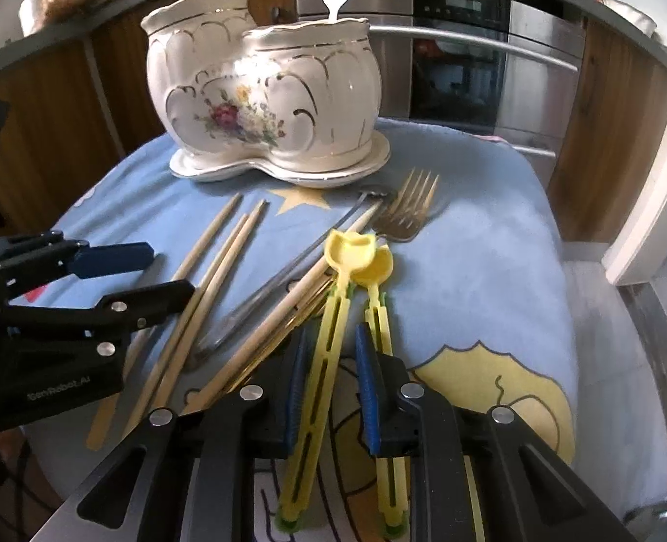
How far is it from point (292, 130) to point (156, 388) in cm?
15.7

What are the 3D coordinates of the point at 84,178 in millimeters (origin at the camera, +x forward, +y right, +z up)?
(461, -545, 196)

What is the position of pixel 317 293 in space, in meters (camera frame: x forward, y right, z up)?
(0.148, -0.008, -0.011)

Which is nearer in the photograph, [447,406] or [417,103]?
[447,406]

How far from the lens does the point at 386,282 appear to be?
152 mm

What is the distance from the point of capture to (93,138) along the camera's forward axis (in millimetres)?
461

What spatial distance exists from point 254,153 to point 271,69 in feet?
0.242

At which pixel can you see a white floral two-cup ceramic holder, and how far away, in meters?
[263, 91], 0.146 meters

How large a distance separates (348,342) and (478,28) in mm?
584

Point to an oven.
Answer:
(458, 53)

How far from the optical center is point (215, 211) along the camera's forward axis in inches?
7.95

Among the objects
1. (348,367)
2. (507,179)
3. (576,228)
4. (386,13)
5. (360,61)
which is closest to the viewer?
(348,367)

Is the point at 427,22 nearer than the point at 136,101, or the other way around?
the point at 427,22

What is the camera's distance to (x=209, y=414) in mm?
69

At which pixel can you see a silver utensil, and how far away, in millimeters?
(283, 271), 160 millimeters

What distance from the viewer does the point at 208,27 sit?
0.130 meters

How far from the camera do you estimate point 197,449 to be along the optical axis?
6.3 centimetres

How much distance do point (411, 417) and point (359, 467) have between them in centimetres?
4.1

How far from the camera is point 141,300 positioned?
0.381ft

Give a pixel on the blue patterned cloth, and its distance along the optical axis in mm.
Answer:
(501, 257), 157 mm

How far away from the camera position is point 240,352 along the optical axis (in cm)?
12.7

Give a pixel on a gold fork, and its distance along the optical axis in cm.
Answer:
(409,208), 18.9 cm
